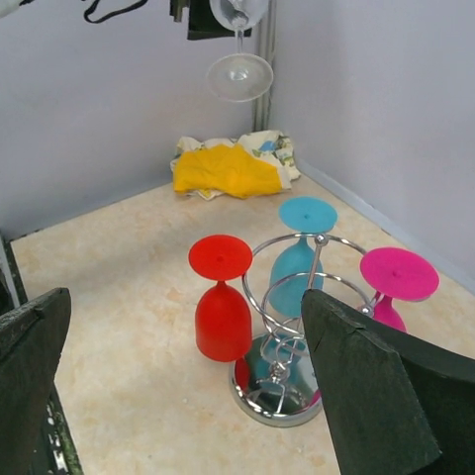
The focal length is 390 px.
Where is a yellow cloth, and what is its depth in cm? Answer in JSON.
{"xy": [227, 168], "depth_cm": 93.6}
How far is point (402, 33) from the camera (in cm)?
66.1
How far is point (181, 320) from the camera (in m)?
0.68
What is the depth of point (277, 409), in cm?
54.3
